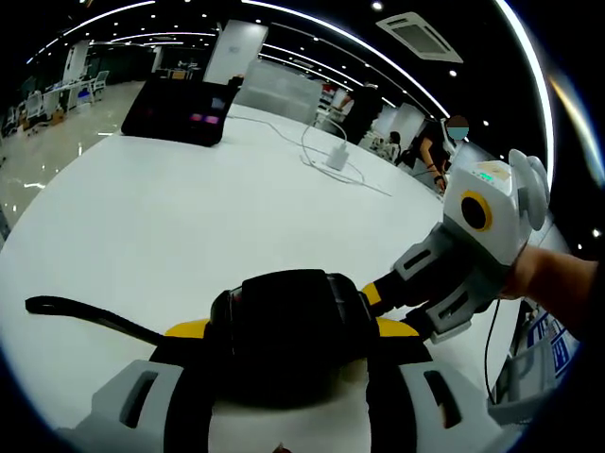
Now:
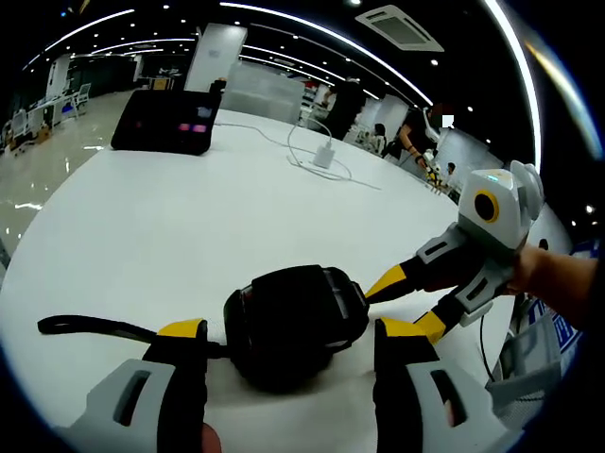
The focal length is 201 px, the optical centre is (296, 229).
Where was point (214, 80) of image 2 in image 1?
[232, 77]
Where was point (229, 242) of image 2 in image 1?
[230, 236]
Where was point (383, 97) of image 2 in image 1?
[400, 105]
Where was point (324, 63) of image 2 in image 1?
[343, 67]
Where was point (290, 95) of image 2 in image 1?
[307, 96]
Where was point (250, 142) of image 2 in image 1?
[262, 138]
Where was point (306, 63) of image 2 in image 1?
[325, 66]
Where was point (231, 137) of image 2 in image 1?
[244, 131]
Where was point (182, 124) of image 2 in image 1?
[195, 114]
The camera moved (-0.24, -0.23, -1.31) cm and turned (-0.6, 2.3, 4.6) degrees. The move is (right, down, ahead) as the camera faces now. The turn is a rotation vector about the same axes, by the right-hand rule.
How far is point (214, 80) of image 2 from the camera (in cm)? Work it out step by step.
Same point in image 1: (232, 77)
Lens distortion: too large to triangulate
Depth by eye: about 300.8 cm
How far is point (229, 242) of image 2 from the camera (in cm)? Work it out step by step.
Same point in image 1: (230, 236)
Lens distortion: small
With the camera's turn undone = (230, 236) rotated by (0.6, -2.3, -4.6) degrees = (222, 240)
Shift in x = 222 - 229 = -7 px, too small to triangulate
Depth by eye: about 21.0 cm
